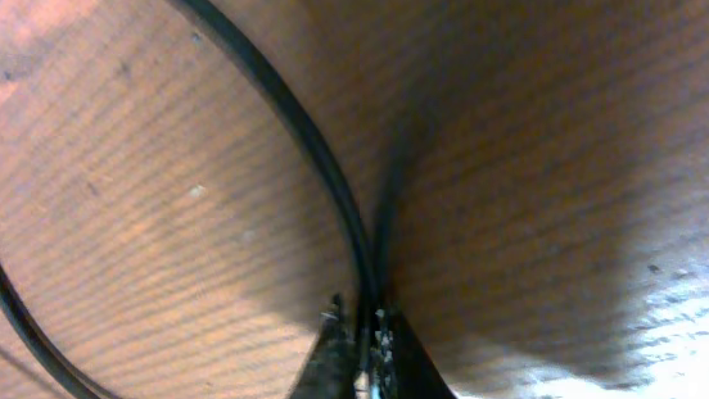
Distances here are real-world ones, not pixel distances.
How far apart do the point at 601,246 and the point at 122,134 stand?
0.117 m

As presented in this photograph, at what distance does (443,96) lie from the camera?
80mm

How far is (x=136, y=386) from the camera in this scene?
137 mm

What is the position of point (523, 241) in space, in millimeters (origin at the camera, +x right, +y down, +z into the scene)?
(33, 8, 81)

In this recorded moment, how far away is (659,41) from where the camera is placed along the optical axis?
0.217 feet

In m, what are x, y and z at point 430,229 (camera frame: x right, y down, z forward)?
(0.016, 0.006, 0.087)

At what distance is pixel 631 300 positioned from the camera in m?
0.077

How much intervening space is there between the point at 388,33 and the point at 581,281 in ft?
0.198

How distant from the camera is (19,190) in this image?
13.4cm

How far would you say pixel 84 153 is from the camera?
119 mm

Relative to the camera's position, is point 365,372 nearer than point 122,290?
Yes

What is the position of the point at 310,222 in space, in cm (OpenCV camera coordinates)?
(-1.0, 0.5, 9.8)

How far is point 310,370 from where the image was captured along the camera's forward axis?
7.0 centimetres

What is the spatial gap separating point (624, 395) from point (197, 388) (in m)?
0.113

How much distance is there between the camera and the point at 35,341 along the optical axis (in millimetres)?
153

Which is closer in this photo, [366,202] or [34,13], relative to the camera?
[366,202]

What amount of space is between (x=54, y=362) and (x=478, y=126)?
0.553 ft

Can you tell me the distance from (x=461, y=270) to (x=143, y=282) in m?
0.093

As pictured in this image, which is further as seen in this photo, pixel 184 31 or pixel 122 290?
pixel 122 290

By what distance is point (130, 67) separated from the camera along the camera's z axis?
106 millimetres

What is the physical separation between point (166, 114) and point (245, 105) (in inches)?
0.96
